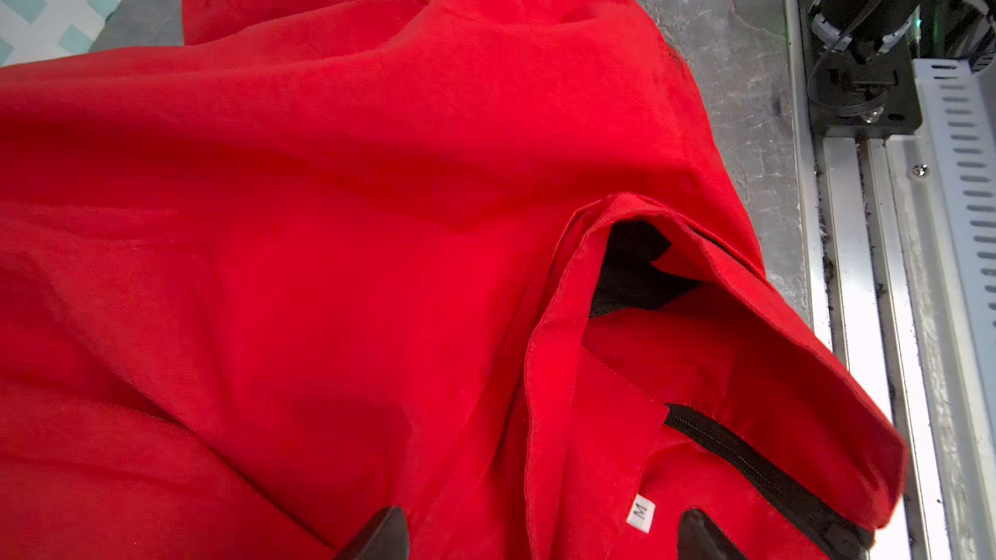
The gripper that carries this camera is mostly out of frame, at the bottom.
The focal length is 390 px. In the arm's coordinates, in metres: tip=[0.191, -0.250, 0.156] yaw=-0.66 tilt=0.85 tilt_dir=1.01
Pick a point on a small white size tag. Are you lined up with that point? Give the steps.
Small white size tag: pixel (639, 517)
Where the gripper would land if it went straight down: (555, 512)
Error right in the picture ≈ 0.034 m
Error up in the picture ≈ -0.004 m
Picture right, in the arm's axes = (cos(yaw), sin(yaw)) = (cos(-0.66), sin(-0.66)) = (0.790, -0.613)
Picture up, in the arm's axes = (-sin(yaw), cos(yaw)) = (0.613, 0.790)
Move = error right × picture right + error up × picture up = 0.034 × (0.790, -0.613) + (-0.004) × (0.613, 0.790) = (0.024, -0.024) m
Target = tip + move = (0.191, -0.250) + (0.024, -0.024) = (0.215, -0.274) m
Distance to move = √(0.024² + (-0.024)²) = 0.034 m
Lined up (within 0.02 m)? 0.034 ≥ 0.02, so no
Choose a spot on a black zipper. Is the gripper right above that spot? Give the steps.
Black zipper: pixel (761, 474)
Where the gripper would land if it went straight down: (555, 512)
Error right in the picture ≈ 0.090 m
Error up in the picture ≈ 0.011 m
Picture right, in the arm's axes = (cos(yaw), sin(yaw)) = (cos(-0.66), sin(-0.66)) = (0.790, -0.613)
Picture up, in the arm's axes = (-sin(yaw), cos(yaw)) = (0.613, 0.790)
Move = error right × picture right + error up × picture up = 0.090 × (0.790, -0.613) + 0.011 × (0.613, 0.790) = (0.078, -0.046) m
Target = tip + move = (0.191, -0.250) + (0.078, -0.046) = (0.269, -0.296) m
Distance to move = √(0.078² + (-0.046)²) = 0.091 m
Lined up (within 0.02 m)? 0.091 ≥ 0.02, so no
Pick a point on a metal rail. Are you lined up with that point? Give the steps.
Metal rail: pixel (870, 346)
Where the gripper would land if it went straight down: (555, 512)
Error right in the picture ≈ 0.187 m
Error up in the picture ≈ 0.078 m
Picture right, in the arm's axes = (cos(yaw), sin(yaw)) = (cos(-0.66), sin(-0.66)) = (0.790, -0.613)
Picture up, in the arm's axes = (-sin(yaw), cos(yaw)) = (0.613, 0.790)
Move = error right × picture right + error up × picture up = 0.187 × (0.790, -0.613) + 0.078 × (0.613, 0.790) = (0.196, -0.053) m
Target = tip + move = (0.191, -0.250) + (0.196, -0.053) = (0.387, -0.303) m
Distance to move = √(0.196² + (-0.053)²) = 0.203 m
Lined up (within 0.02 m)? 0.203 ≥ 0.02, so no
